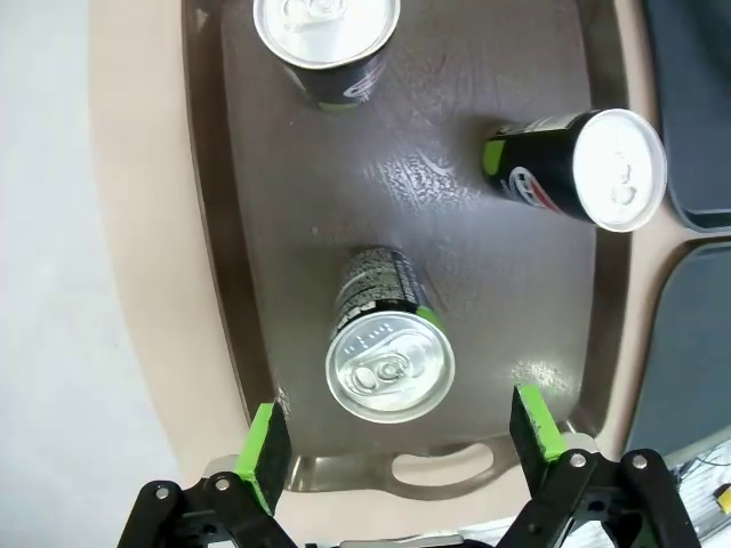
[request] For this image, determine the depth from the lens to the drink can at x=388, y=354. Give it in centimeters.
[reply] Depth: 16.3 cm.
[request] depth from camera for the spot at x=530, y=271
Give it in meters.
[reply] It's roughly 0.283 m from the lens.
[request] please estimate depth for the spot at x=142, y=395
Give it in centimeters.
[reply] The depth is 30.7 cm.
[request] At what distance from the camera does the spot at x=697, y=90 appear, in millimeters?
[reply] It's about 244 mm away.
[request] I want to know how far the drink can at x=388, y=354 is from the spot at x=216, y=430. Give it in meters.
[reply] Somewhere around 0.228 m.
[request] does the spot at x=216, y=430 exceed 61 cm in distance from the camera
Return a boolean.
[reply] false
